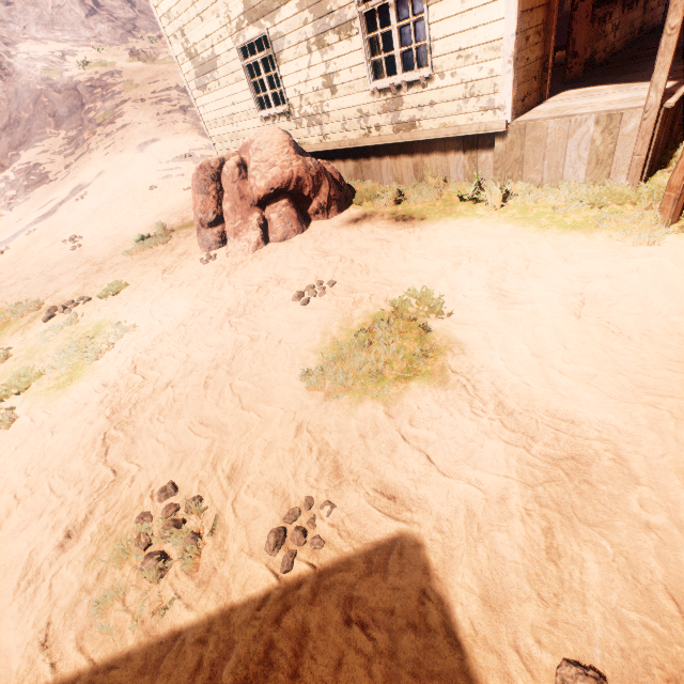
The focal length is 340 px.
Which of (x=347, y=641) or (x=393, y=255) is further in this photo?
(x=393, y=255)

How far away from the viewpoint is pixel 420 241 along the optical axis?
17.3 feet

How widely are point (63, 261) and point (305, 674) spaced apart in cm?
1238

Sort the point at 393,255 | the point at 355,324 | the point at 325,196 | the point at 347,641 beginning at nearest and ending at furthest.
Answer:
the point at 347,641 < the point at 355,324 < the point at 393,255 < the point at 325,196

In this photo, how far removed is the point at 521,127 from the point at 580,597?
616cm

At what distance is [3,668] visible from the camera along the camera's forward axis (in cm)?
216

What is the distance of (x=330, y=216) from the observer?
7.16 meters

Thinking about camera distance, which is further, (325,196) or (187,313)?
(325,196)

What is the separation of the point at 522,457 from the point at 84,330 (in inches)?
265

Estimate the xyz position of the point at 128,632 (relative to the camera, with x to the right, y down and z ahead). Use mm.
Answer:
(-1321, 1798, 2119)

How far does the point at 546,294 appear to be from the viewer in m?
3.58

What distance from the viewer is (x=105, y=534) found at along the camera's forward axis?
2682mm

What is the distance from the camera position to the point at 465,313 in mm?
3678

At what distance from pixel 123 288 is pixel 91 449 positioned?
4515 millimetres

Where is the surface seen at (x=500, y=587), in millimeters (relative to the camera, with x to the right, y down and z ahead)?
(860, 1329, 1853)

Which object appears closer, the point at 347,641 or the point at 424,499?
the point at 347,641

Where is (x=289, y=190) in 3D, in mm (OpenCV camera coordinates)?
(-1043, -2981, 6742)

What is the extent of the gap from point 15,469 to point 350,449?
3598 mm

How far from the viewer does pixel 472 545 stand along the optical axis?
6.58ft

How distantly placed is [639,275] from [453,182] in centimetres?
416

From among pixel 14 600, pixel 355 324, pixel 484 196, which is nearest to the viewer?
pixel 14 600

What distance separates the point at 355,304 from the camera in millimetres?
4367

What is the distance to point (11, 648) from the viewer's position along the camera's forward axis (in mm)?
2232
